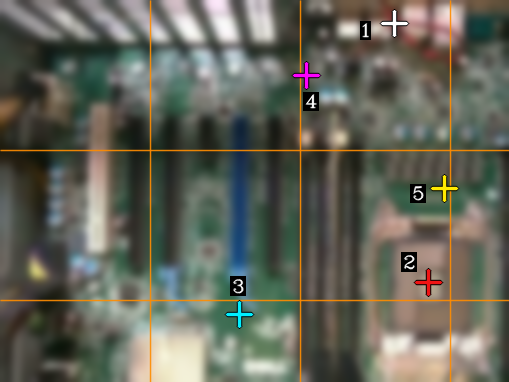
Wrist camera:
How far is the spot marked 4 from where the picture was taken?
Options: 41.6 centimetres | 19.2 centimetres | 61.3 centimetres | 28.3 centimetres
28.3 centimetres
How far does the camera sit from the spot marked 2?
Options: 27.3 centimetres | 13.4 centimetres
27.3 centimetres
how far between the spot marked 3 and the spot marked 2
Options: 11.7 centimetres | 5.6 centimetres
11.7 centimetres
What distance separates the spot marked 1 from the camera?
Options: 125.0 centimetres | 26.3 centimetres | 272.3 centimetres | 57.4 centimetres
26.3 centimetres
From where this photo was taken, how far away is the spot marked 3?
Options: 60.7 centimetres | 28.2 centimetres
28.2 centimetres
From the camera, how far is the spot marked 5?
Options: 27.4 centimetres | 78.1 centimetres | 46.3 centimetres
27.4 centimetres
